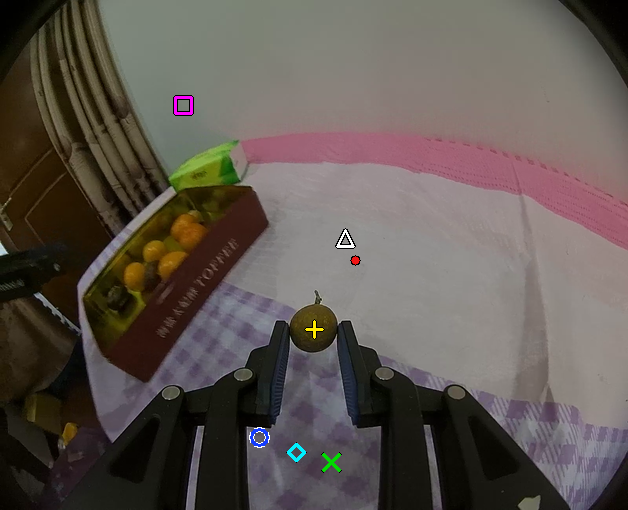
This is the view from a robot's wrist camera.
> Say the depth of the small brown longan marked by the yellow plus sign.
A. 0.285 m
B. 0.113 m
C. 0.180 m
B
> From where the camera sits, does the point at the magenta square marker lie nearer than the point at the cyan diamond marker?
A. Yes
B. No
B
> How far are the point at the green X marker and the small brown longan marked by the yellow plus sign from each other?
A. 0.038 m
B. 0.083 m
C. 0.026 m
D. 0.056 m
B
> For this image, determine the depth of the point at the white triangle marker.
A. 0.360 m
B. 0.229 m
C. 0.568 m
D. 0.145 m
B
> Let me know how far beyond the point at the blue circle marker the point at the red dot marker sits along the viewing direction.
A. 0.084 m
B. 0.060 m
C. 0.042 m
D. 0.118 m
A
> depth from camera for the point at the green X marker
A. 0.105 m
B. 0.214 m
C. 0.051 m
A
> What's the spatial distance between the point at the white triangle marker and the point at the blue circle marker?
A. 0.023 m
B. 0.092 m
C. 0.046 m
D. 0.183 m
D
